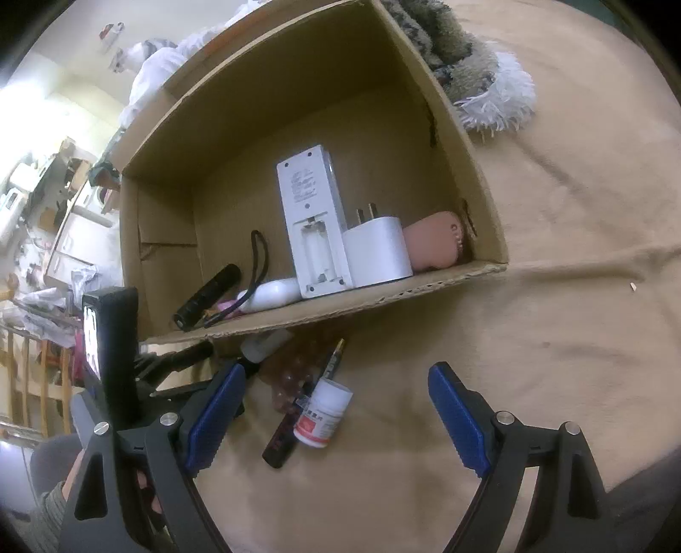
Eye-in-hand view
(1) At what distance from the camera does the spot at pixel (410, 90) appear in inches? A rough figure will do.
Solution: 6in
(2) depth of the spot at pixel (192, 305)
(in inches) A rough figure will do.
Solution: 8in
(3) nearer the camera? the spot at pixel (263, 119) or the spot at pixel (535, 297)
Solution: the spot at pixel (535, 297)
(4) The spot at pixel (221, 152) — depth in inches? A rough figure will do.
Solution: 9in
(5) Need depth of the spot at pixel (249, 421) from the camera. (in inches) A rough figure will do.
Solution: 8in
(6) How far from the spot at pixel (221, 152) is the spot at pixel (535, 297) in inches? A rough figure will do.
Solution: 12in
(7) I need to know if the spot at pixel (347, 118) is closer than 18in to the camera. True or false?
Solution: true
